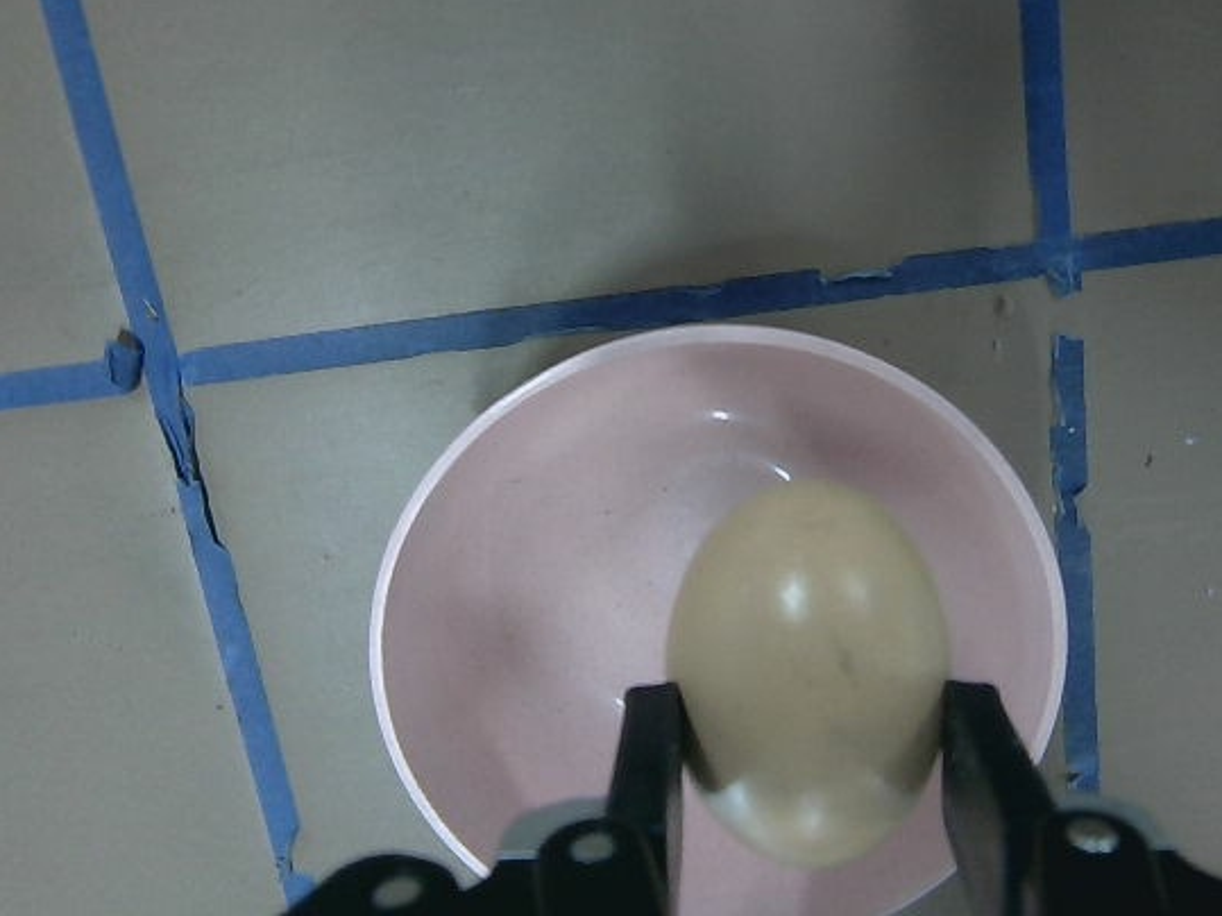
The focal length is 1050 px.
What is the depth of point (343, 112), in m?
0.26
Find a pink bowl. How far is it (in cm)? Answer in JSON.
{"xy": [542, 547], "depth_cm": 27.7}
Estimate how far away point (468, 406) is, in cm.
28.0
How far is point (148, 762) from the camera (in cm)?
30.5
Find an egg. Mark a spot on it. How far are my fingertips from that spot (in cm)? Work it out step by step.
Where the fingertips would meet: at (808, 751), depth ≈ 16.0 cm
Egg: at (808, 631), depth ≈ 14.2 cm
Forward = object depth - fingertip depth = 14.2 - 16.0 = -1.8 cm
Right of the fingertips ≈ -0.1 cm
Down from the fingertips ≈ -2.3 cm
Distance = sqrt(forward^2 + right^2 + down^2) = sqrt((-1.8)^2 + (-0.1)^2 + (-2.3)^2) = 2.9 cm
